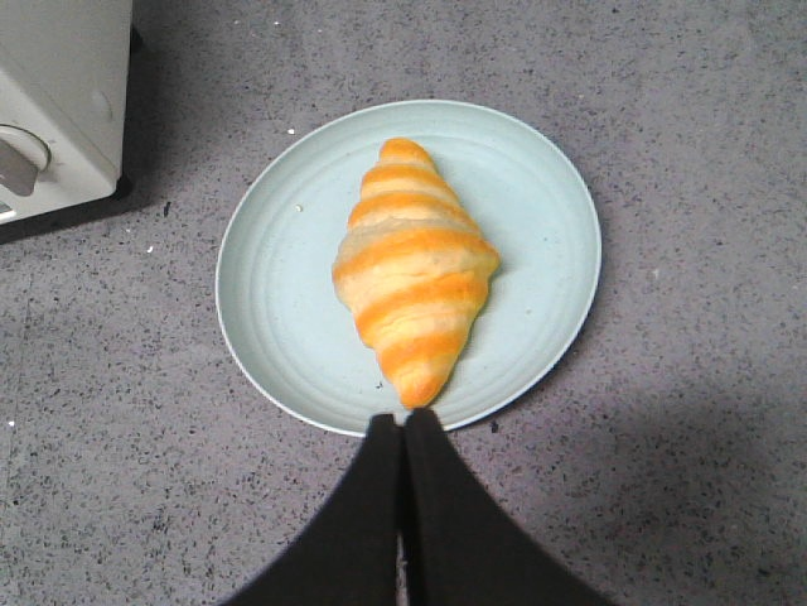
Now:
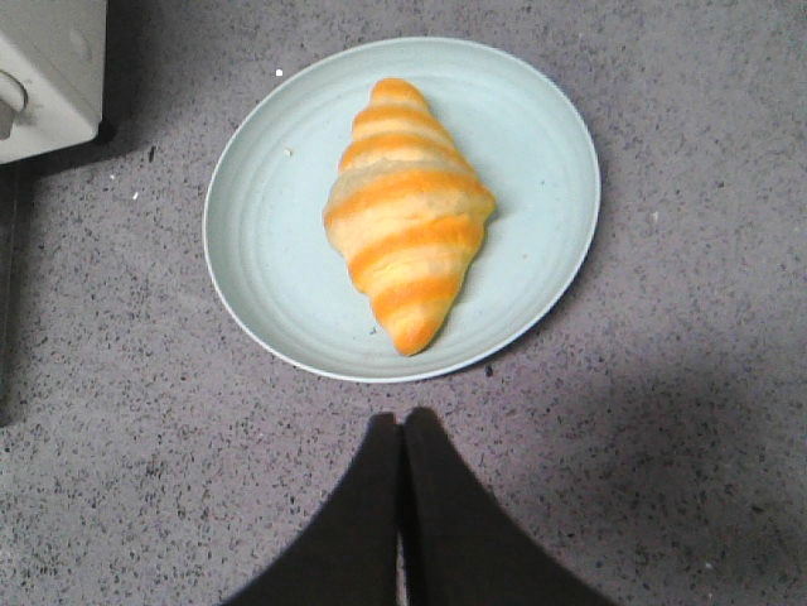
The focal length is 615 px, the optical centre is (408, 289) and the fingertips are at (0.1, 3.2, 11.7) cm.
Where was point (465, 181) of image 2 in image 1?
[470, 239]
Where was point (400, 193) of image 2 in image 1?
[407, 251]
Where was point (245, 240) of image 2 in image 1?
[255, 293]
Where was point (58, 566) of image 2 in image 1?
out of view
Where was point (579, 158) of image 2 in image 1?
[580, 216]
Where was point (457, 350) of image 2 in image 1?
[462, 405]
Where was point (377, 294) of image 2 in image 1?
[384, 349]
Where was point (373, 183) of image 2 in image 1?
[381, 241]
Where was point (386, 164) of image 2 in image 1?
[394, 222]
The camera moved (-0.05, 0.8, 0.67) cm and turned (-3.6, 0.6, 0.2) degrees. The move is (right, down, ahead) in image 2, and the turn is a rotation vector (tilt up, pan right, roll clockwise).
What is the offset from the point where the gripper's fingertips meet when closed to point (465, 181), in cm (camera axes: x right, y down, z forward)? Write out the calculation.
Same point in image 1: (470, 239)
Lens distortion: small
With the camera's turn undone = (470, 239) rotated by (3.6, -0.6, -0.2) degrees = (464, 200)
Parallax in y = 200 - 181 = 19 px
Pixels from centre = 200 - 289 = -89 px
Depth = (focal length * move down - pixels from centre * move ahead) / parallax = (615 * 0.8 - (-89) * 0.67) / 19 = (492 - (-59.63)) / 19 = 551.63 / 19 = 29.0 cm
Right of the camera = (x - centre x) * depth / focal length = (465 - 408) * 29.0 / 615 = 2.7 cm
Down from the camera = (y - centre y) * depth / focal length = (181 - 289) * 29.0 / 615 = -5.1 cm
From the fingertips = (right, down, depth) - fingertips = (2.7, -5.1, 29.0) - (0.1, 3.2, 11.7) = (2.6, -8.3, 17.3) cm
If I closed now, would that point be between the fingertips? no
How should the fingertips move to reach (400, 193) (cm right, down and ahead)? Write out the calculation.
Same point in image 1: (407, 251)
Lens distortion: small
With the camera's turn undone = (407, 251) rotated by (3.6, -0.6, -0.2) degrees = (400, 212)
Parallax in y = 212 - 193 = 19 px
Pixels from centre = 212 - 289 = -77 px
Depth = (focal length * move down - pixels from centre * move ahead) / parallax = (615 * 0.8 - (-77) * 0.67) / 19 = (492 - (-51.59)) / 19 = 543.59 / 19 = 28.6 cm
Right of the camera = (x - centre x) * depth / focal length = (400 - 408) * 28.6 / 615 = -0.4 cm
Down from the camera = (y - centre y) * depth / focal length = (193 - 289) * 28.6 / 615 = -4.5 cm
From the fingertips = (right, down, depth) - fingertips = (-0.4, -4.5, 28.6) - (0.1, 3.2, 11.7) = (-0.5, -7.7, 16.9) cm
If I closed now, would that point be between the fingertips? no
